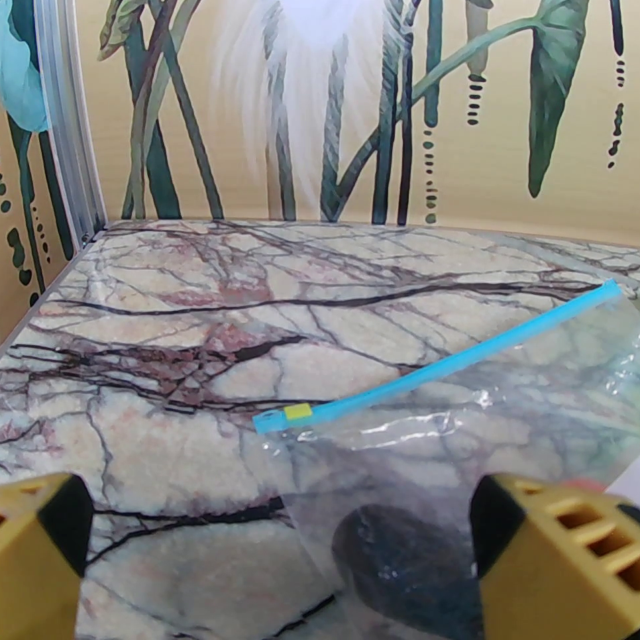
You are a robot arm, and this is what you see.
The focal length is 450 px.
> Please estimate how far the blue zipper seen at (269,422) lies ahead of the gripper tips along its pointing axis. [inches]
4.8 in.
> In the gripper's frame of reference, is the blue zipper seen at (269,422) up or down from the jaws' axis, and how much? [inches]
Down 3.8 in.
